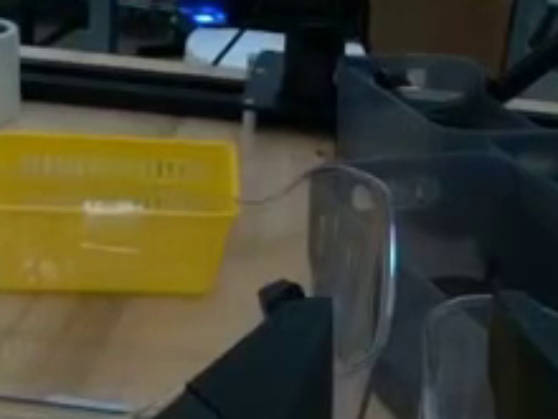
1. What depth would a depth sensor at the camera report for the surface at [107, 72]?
Roughly 83.0 cm from the viewpoint.
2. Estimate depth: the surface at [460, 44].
The camera is 269.6 cm from the surface at [460, 44].
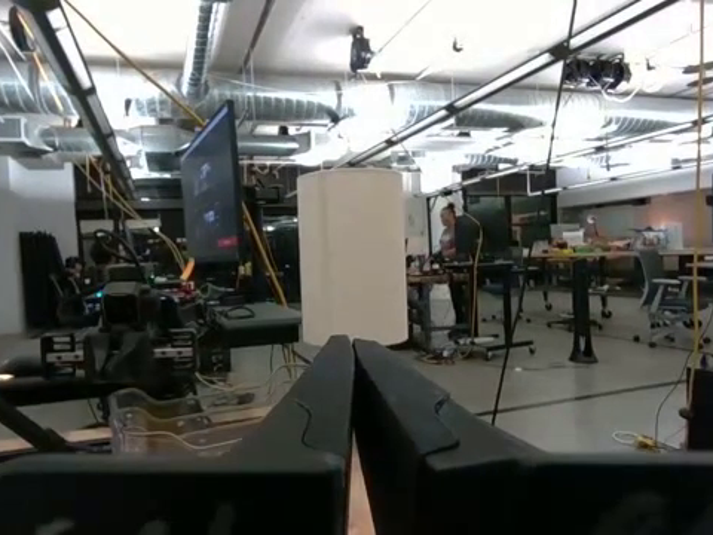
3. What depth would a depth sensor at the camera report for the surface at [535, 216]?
Roughly 558.8 cm from the viewpoint.
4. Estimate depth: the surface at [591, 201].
The camera is 583.8 cm from the surface at [591, 201].
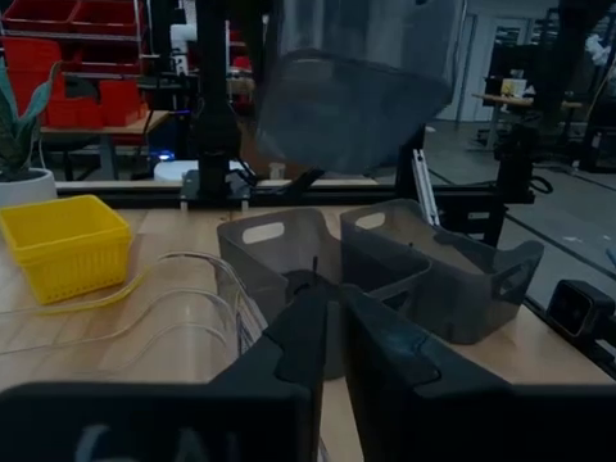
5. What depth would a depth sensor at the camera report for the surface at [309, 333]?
Roughly 7.6 cm from the viewpoint.
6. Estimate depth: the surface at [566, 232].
The camera is 326.9 cm from the surface at [566, 232].
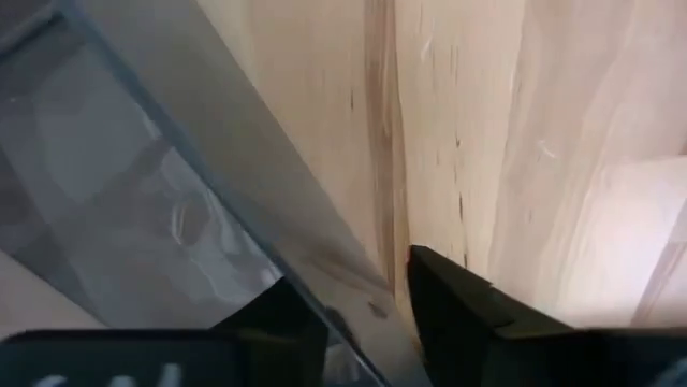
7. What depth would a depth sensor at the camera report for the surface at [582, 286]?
Roughly 19.6 cm from the viewpoint.
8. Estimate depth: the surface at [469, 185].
The camera is 15.6 cm from the surface at [469, 185].
